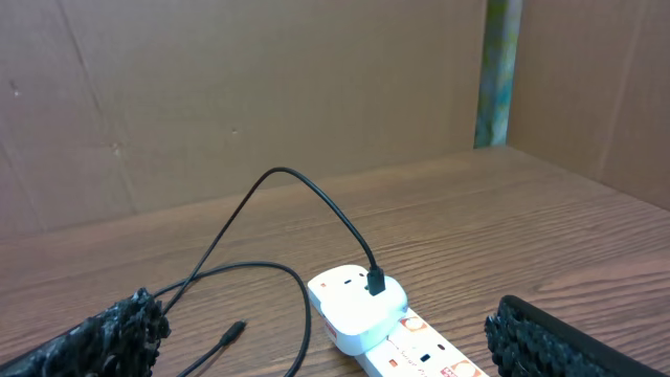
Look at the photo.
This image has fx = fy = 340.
What's the z-distance of the white adapter at (356, 304) from the camera? In metres, please. Estimated at 0.275 m.
Estimate depth: pixel (520, 119). In metres, please. 0.669 m from the camera.
Give me the range from the camera to pixel (45, 30). In metres, please. Roughly 0.474 m from the viewpoint.
Quick one: how much further out is pixel (321, 237) than pixel (170, 295)? In metres, please. I'd say 0.079 m.
i need the depth for pixel (328, 20)
In metres, please. It's 0.554 m away.
Give me the depth of pixel (512, 126). In metres, please. That's 0.694 m.
Is the gap between the camera and pixel (431, 109) smaller than 1 m? Yes.
